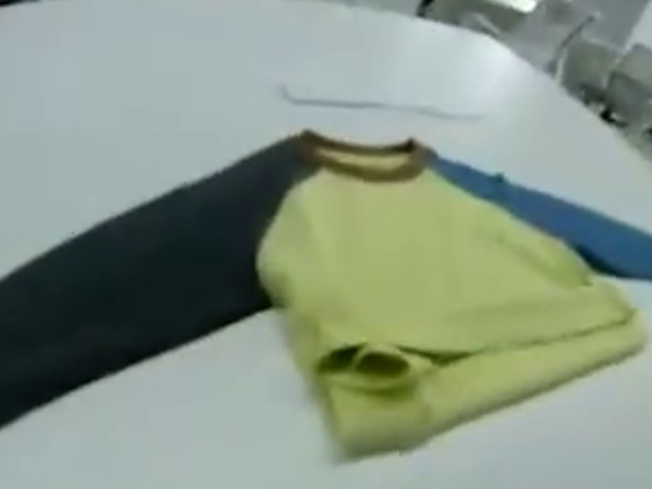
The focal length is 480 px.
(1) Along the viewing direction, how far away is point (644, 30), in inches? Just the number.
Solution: 127.8
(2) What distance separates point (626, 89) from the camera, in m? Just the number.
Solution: 3.013
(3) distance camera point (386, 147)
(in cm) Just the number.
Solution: 50.8
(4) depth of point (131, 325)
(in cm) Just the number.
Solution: 27.2
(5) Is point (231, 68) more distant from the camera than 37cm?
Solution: yes
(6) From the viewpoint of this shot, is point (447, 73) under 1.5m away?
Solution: yes
